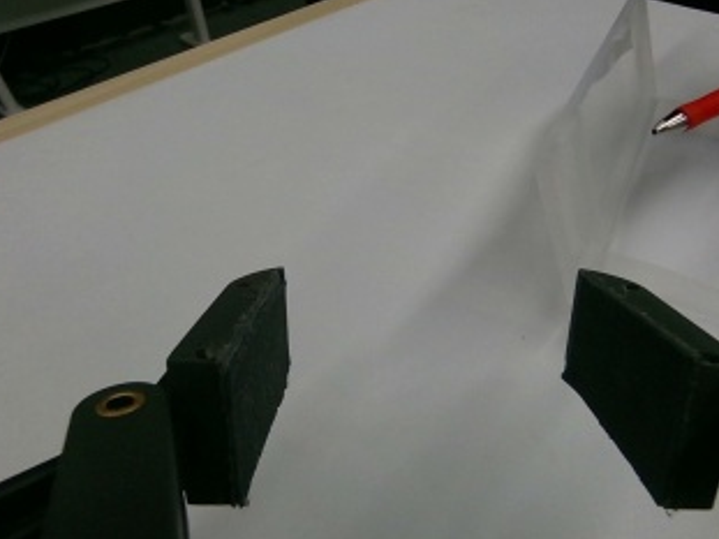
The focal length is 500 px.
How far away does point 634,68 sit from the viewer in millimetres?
282

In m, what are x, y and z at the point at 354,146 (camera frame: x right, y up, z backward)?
(-0.003, 0.081, -0.333)

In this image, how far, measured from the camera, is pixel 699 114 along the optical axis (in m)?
0.212

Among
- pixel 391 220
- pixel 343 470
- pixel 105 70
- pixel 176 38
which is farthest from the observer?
pixel 176 38

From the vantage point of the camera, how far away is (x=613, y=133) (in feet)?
0.814

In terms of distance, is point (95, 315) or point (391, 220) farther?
point (391, 220)

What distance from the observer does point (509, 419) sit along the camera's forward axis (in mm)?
191

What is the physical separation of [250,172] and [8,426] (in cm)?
18.3

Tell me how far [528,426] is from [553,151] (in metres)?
0.103

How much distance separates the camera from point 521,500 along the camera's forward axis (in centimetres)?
17.0

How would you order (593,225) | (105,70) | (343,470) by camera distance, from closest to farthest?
(343,470), (593,225), (105,70)

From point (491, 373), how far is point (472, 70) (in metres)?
0.293

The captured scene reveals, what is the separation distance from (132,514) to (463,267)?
0.215 m

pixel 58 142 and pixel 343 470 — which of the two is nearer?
pixel 343 470

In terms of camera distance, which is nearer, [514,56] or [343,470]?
[343,470]

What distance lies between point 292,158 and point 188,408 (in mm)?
272

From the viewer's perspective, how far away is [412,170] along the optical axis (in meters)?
0.311

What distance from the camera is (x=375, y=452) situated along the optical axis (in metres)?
0.186

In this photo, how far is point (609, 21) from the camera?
18.63 inches

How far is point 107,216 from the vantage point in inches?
11.62

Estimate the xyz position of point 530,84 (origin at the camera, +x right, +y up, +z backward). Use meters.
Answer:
(0.135, 0.146, -0.387)

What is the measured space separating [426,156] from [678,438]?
27.0 centimetres

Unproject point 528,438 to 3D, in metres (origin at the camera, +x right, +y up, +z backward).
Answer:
(0.064, -0.064, -0.185)
